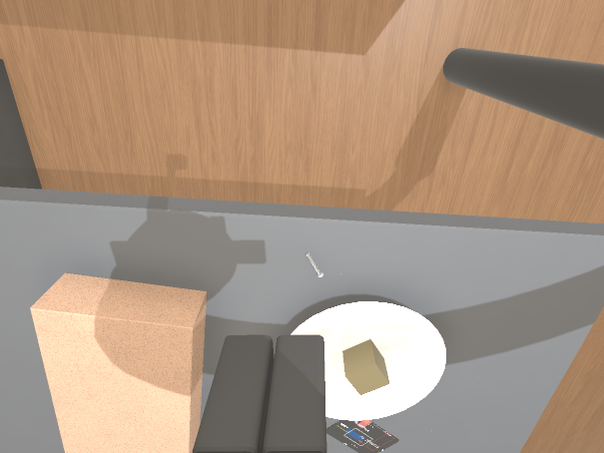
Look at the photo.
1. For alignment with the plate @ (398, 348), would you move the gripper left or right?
From what I can see, right.
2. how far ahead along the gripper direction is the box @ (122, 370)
Roughly 6.6 inches ahead of the tips.
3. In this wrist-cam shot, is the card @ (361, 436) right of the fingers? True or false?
true
